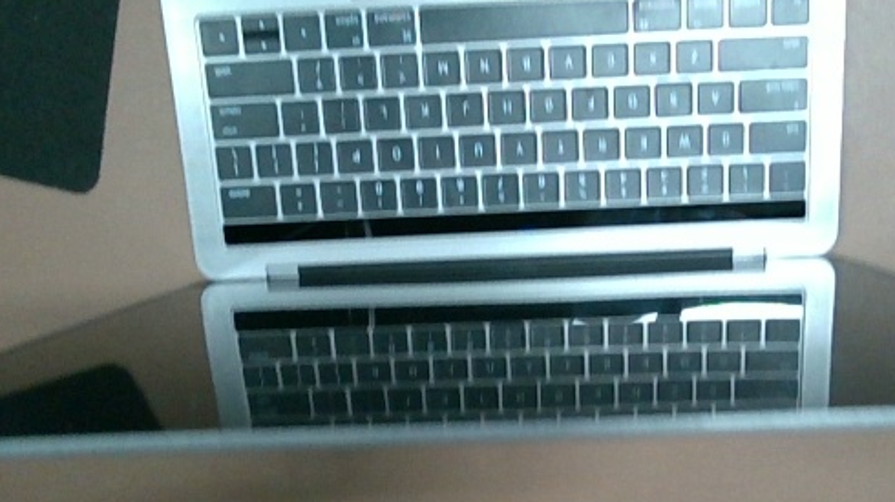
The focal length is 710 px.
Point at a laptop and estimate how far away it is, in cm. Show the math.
Location: (459, 59)
Edges: (170, 64), (842, 64)
Apparent span = 842 − 170 = 672 px
True span ≈ 30.4 cm
Distance from the camera = focal length × true span ÷ apparent span = 710 × 30.4 ÷ 672 = 32.1 cm
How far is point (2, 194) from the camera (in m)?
0.337
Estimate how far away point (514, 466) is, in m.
0.360
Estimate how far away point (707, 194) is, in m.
0.328
